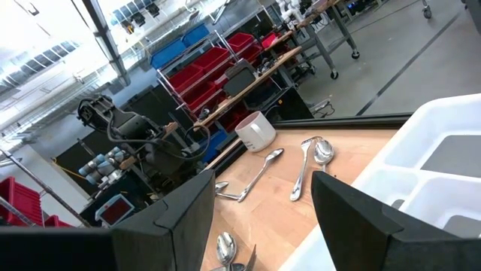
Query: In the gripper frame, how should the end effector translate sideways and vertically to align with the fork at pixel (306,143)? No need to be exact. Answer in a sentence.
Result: To line the gripper up with the fork at pixel (306,143) in its own frame, it should move 12 cm right and 14 cm down.
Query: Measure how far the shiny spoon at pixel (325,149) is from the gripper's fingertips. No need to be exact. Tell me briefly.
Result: Approximately 37 cm.
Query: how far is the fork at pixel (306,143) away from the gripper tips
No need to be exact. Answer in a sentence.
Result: The fingertips are 43 cm from the fork at pixel (306,143).
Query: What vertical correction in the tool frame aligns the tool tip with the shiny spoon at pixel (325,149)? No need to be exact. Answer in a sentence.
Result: The TCP, moving up or down in the gripper's frame to center on the shiny spoon at pixel (325,149), needs to go 12 cm down.
